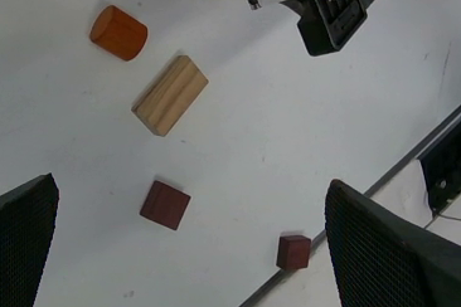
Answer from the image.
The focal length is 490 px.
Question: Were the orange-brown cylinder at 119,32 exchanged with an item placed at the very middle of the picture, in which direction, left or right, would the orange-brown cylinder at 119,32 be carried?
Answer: Right

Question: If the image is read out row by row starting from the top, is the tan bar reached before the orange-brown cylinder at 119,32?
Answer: No

